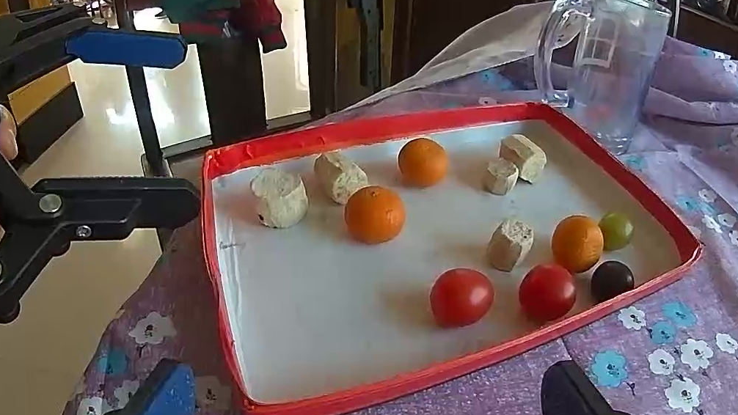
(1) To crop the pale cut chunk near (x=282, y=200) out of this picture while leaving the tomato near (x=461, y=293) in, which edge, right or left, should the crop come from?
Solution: left
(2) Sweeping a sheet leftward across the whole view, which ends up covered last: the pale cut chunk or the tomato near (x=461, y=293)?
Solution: the pale cut chunk
